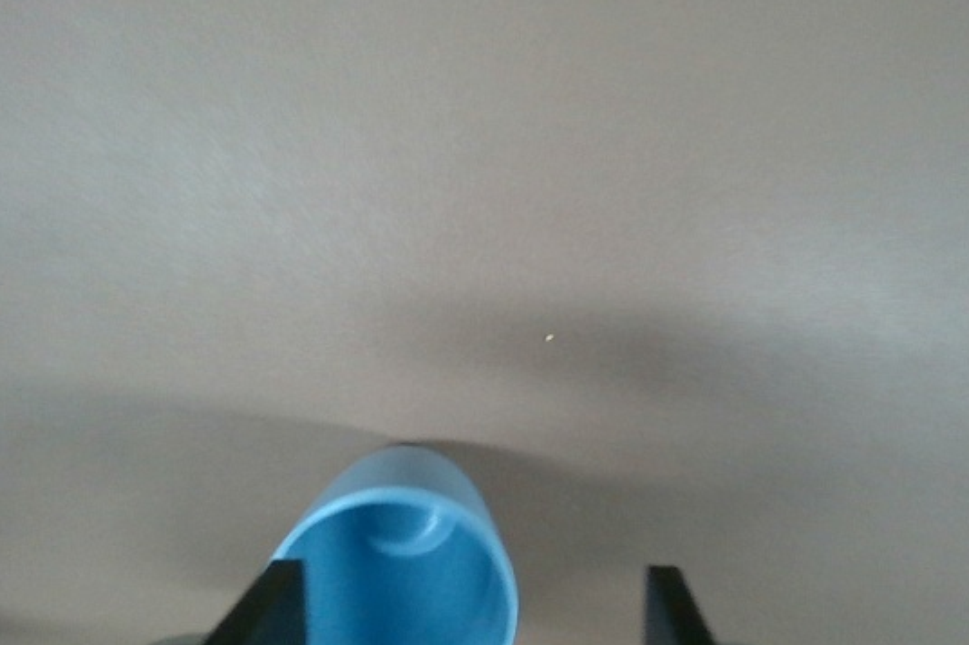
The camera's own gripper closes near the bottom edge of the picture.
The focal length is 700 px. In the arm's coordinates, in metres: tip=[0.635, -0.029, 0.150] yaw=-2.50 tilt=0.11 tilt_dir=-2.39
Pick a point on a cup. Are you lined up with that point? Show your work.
Cup: pixel (411, 588)
Going straight down, the gripper lands at: (464, 512)
Error right in the image ≈ -0.023 m
Error up in the image ≈ -0.045 m
Image right, in the arm's axes = (cos(yaw), sin(yaw)) = (cos(-2.50), sin(-2.50)) = (-0.801, -0.598)
Image up, in the arm's axes = (-sin(yaw), cos(yaw)) = (0.598, -0.801)
Move = error right * image right + error up * image up = -0.023 * (-0.801, -0.598) + (-0.045) * (0.598, -0.801) = (-0.008, 0.050) m
New position = tip + move = (0.635, -0.029) + (-0.008, 0.050) = (0.627, 0.021) m
Length of the move = sqrt((-0.008)^2 + 0.050^2) = 0.051 m
Lined up (within 0.02 m)? 0.051 >= 0.02, so no
